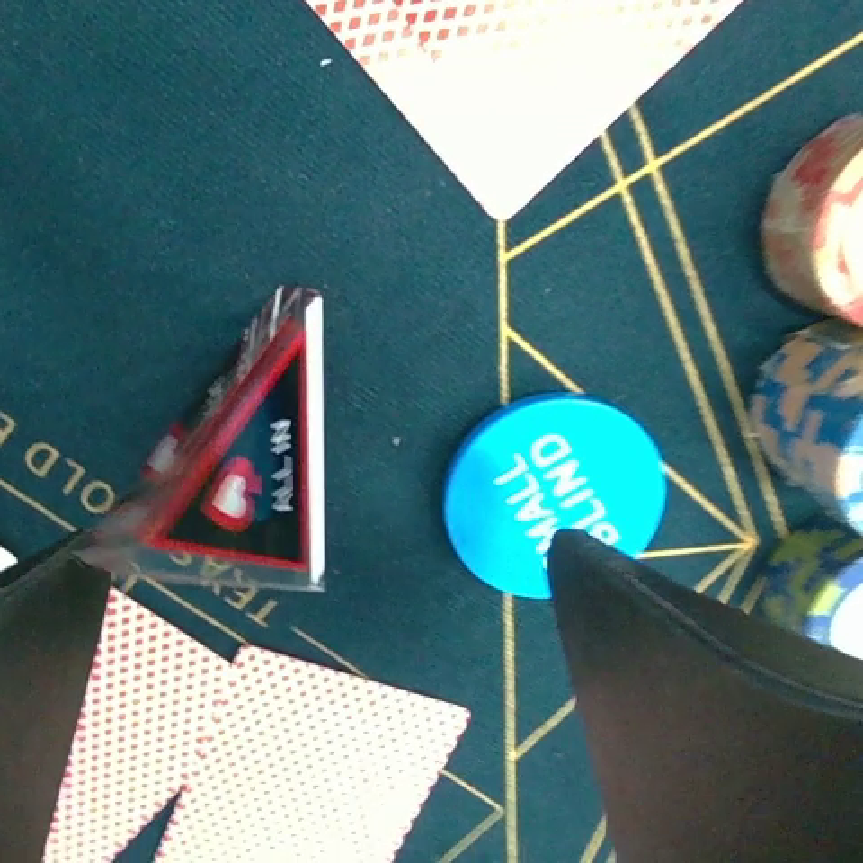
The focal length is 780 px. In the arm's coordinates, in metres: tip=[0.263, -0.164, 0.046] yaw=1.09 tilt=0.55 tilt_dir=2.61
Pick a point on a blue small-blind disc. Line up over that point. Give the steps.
Blue small-blind disc: at (554, 493)
Spot straight below the gripper: (331, 480)
Error right in the image ~ 0.051 m
Error up in the image ~ -0.002 m
Image right, in the arm's axes = (cos(yaw), sin(yaw)) = (cos(1.09), sin(1.09)) = (0.462, 0.887)
Image up, in the arm's axes = (-sin(yaw), cos(yaw)) = (-0.887, 0.462)
Move = error right * image right + error up * image up = 0.051 * (0.462, 0.887) + (-0.002) * (-0.887, 0.462) = (0.025, 0.044) m
Goal = tip + move = (0.263, -0.164) + (0.025, 0.044) = (0.288, -0.120) m
Length of the move = sqrt(0.025**2 + 0.044**2) = 0.051 m
Lined up already (within 0.02 m)? 0.051 >= 0.02, so no
